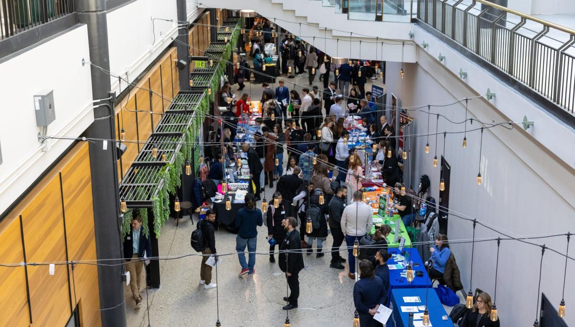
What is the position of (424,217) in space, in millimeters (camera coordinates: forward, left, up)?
(12883, -2631, -1032)

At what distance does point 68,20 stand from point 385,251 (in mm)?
5421

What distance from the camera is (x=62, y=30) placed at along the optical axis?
7387 millimetres

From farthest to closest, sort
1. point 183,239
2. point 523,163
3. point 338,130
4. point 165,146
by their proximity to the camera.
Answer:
point 338,130, point 183,239, point 165,146, point 523,163

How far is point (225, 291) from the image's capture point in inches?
448

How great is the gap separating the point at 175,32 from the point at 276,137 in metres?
3.67

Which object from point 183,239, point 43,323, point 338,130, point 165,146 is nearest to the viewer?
point 43,323

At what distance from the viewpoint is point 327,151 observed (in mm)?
16531

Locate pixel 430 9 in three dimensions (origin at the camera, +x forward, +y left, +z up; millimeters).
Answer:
(14367, -3057, 3309)

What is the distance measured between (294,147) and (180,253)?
15.6 ft

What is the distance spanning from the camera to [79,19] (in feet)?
26.2

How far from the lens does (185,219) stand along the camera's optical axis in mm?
14539

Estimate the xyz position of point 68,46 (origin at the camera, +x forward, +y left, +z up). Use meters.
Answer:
(7.35, 2.41, 1.28)

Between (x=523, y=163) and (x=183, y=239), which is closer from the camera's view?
(x=523, y=163)

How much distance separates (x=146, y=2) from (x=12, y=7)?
5.08 metres

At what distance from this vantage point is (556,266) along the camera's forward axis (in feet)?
26.0

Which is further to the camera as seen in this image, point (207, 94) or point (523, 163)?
point (207, 94)

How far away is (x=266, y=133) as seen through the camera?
16.0 m

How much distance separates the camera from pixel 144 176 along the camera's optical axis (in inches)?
393

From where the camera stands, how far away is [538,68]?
27.0 ft

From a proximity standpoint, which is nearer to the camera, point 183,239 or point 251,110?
point 183,239

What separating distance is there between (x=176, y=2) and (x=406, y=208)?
249 inches

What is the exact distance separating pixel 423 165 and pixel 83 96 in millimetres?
9272
